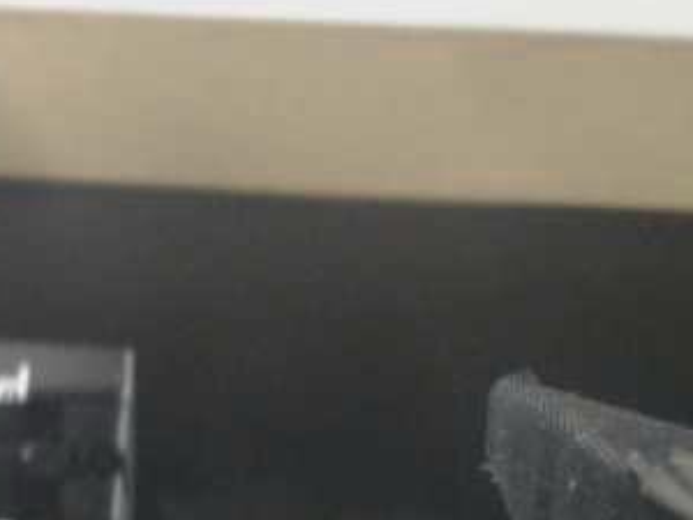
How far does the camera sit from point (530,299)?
Around 412 millimetres.

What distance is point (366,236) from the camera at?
The depth is 417 millimetres.

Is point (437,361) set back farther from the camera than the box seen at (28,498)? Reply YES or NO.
YES

